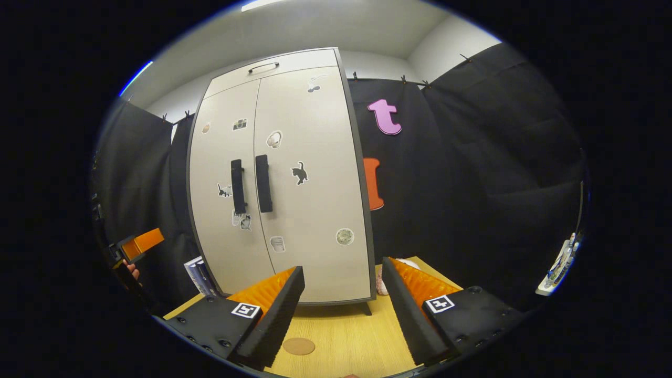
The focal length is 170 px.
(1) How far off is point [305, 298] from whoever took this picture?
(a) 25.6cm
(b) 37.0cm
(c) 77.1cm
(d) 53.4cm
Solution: b
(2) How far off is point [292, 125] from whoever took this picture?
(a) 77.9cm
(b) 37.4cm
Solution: b
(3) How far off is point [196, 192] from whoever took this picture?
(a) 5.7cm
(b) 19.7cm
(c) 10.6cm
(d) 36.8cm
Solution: d
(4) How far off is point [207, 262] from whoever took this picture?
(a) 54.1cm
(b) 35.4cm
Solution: b
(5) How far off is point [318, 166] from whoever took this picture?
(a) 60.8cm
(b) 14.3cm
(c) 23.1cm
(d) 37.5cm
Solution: d
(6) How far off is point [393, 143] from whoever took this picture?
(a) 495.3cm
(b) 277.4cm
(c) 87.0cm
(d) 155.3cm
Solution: c
